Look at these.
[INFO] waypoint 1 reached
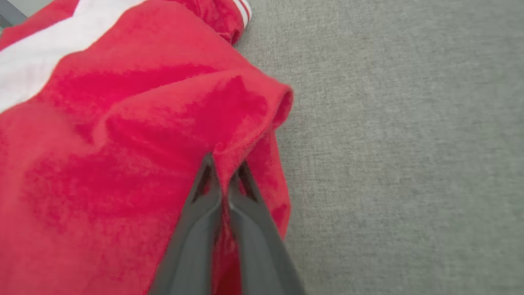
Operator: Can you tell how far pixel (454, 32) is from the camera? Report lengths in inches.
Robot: 5.9 inches.
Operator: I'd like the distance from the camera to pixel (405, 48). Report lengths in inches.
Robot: 5.9 inches.
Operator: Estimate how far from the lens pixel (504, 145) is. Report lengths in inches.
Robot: 5.0 inches.
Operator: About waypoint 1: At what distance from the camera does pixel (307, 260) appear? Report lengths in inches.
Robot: 4.9 inches.
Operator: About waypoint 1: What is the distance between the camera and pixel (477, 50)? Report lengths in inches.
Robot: 5.7 inches.
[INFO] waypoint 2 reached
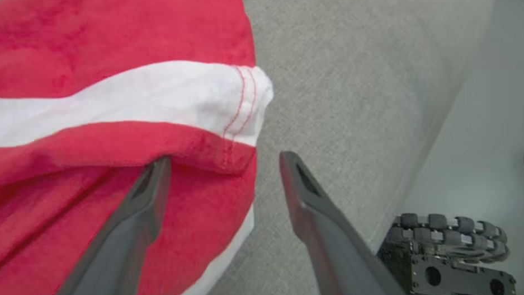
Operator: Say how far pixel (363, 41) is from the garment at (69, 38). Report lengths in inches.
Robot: 8.5 inches.
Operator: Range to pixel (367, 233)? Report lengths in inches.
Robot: 7.2 inches.
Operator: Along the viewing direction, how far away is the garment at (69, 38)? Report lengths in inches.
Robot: 5.5 inches.
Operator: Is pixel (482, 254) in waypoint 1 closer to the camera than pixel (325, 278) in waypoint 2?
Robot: No.
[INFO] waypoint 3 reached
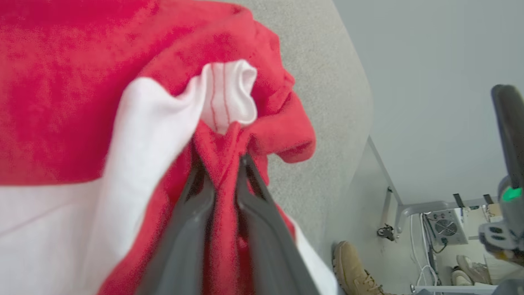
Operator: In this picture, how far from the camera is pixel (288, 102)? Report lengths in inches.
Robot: 4.7 inches.
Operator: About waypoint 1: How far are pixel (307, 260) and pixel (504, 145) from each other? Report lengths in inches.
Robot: 3.8 inches.
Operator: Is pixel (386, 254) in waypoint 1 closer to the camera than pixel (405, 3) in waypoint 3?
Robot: Yes.
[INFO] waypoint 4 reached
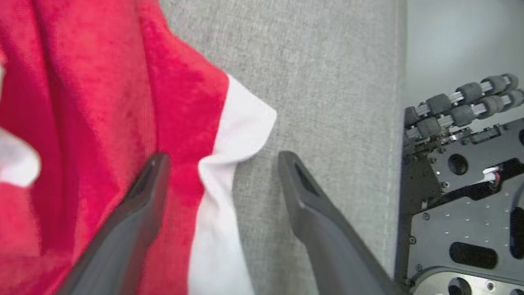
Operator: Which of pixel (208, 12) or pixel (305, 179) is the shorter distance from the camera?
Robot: Pixel (305, 179).
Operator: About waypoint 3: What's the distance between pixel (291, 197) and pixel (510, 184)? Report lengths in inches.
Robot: 5.5 inches.
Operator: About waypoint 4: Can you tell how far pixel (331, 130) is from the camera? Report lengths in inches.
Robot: 5.0 inches.
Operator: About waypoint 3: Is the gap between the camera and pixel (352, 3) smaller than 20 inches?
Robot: No.
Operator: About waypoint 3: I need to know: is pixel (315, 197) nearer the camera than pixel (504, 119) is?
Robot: No.
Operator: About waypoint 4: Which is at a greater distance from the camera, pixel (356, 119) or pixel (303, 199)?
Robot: Pixel (356, 119).
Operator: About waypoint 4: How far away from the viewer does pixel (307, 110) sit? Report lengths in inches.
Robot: 4.9 inches.
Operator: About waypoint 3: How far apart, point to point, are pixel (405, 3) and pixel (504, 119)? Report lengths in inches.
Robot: 40.3 inches.
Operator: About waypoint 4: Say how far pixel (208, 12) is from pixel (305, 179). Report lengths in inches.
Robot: 3.3 inches.
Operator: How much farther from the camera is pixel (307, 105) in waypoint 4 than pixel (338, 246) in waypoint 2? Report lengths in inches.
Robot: 2.1 inches.
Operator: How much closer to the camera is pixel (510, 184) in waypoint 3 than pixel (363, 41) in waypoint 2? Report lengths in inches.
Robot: 1.6 inches.
